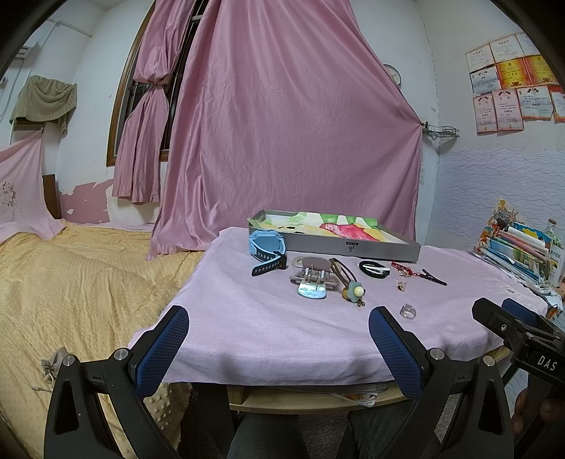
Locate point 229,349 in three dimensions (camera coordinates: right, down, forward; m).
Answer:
(-0.040, 0.082, 0.157)

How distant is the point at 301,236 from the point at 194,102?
3.805 feet

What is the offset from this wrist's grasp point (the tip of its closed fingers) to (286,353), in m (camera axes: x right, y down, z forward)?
(0.006, 0.051, 0.028)

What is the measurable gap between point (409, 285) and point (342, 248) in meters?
0.134

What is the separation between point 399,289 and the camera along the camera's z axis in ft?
0.908

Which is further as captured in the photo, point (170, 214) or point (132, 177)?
point (132, 177)

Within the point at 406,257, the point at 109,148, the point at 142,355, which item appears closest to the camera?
the point at 142,355

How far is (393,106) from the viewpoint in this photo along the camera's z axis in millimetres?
1029

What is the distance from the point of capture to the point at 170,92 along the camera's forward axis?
114.6 centimetres

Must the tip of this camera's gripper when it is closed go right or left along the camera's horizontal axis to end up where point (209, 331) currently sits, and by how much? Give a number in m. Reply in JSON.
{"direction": "left", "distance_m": 0.060}

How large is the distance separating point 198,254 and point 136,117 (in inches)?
49.48

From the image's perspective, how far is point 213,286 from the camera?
9.52 inches

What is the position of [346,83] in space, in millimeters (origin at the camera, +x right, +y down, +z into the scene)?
(414, -1004, 1012)

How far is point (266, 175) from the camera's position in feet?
3.756

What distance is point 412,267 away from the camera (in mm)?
365

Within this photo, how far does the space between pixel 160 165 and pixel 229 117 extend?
62.7 cm

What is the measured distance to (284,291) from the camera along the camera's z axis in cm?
25.3

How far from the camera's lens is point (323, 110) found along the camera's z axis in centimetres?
107.7

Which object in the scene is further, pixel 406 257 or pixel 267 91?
pixel 267 91

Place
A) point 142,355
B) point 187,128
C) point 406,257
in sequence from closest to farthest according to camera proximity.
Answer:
point 142,355
point 406,257
point 187,128

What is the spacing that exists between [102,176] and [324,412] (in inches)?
80.08

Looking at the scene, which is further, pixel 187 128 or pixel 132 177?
pixel 132 177

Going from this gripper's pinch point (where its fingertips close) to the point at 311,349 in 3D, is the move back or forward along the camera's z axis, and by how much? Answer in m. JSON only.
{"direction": "forward", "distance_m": 0.033}

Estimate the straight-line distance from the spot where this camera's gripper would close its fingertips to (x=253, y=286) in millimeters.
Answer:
127

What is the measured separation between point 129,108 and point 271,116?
4.061 ft

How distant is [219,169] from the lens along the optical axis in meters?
1.078

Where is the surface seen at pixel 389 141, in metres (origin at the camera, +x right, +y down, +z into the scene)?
(0.692, -0.656, 1.123)
